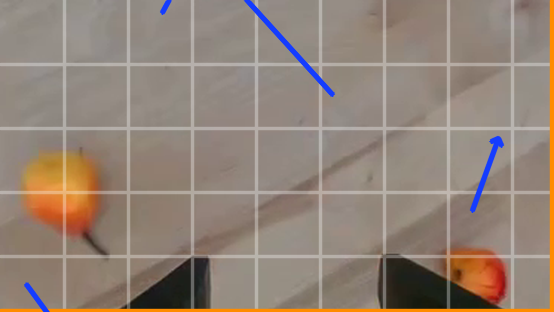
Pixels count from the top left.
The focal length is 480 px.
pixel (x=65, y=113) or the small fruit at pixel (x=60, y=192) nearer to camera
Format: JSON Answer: {"result": "small fruit at pixel (x=60, y=192)"}
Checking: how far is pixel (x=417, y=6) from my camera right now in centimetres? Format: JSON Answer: {"result_cm": 24.7}
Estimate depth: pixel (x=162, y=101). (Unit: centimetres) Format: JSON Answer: {"result_cm": 21.0}
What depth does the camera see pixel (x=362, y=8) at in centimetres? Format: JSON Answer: {"result_cm": 23.8}
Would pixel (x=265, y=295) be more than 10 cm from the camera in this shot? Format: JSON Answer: {"result": true}
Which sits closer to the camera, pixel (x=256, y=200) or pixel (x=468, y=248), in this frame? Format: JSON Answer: {"result": "pixel (x=256, y=200)"}
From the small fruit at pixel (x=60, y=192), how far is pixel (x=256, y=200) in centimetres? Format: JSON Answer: {"result_cm": 8.7}
